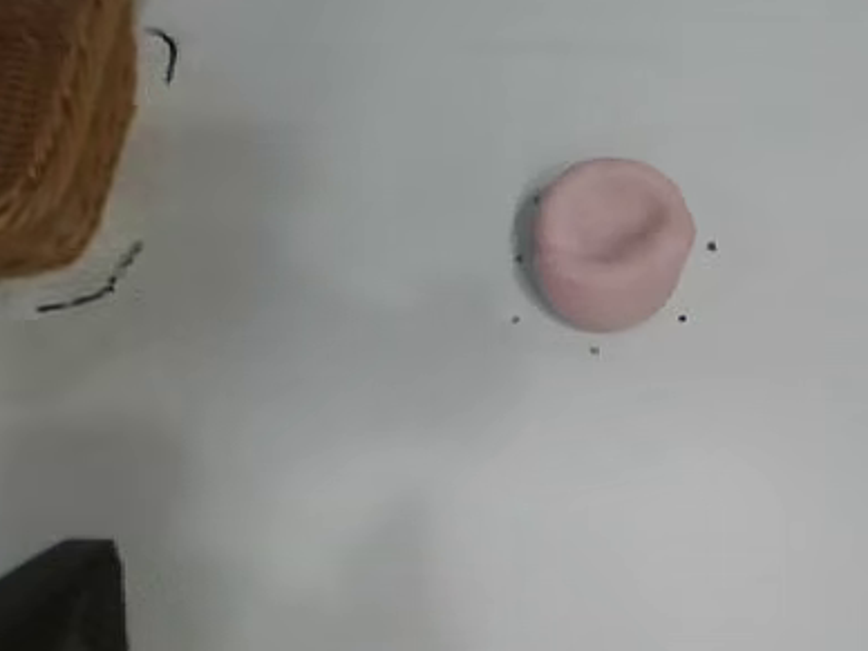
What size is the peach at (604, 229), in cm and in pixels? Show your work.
Real span ≈ 6.5 cm
Opposite edges: (604, 159), (604, 332)
Apparent span = 332 - 159 = 173 px
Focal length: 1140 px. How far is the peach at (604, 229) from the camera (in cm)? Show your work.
Distance = focal length * real span / apparent span = 1140 * 6.5 / 173 = 42.8 cm
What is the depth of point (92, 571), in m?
0.110
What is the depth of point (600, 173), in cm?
43.3
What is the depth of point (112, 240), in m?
0.483
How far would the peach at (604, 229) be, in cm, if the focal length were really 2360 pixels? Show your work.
Distance = focal length * real span / apparent span = 2360 * 6.5 / 173 = 88.7 cm
